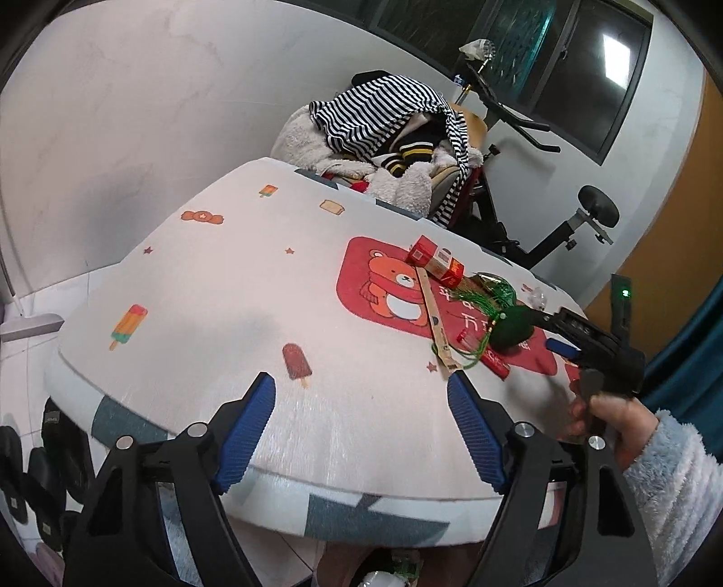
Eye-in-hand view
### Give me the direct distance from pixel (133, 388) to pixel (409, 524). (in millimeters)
Approximately 238 mm

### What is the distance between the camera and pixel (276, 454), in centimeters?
Approximately 17 cm

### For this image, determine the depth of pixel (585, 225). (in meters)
Approximately 0.96 m

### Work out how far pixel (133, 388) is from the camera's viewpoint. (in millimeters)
Approximately 155 mm

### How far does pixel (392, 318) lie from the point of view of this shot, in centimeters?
Approximately 32 cm

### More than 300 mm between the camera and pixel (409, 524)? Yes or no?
No

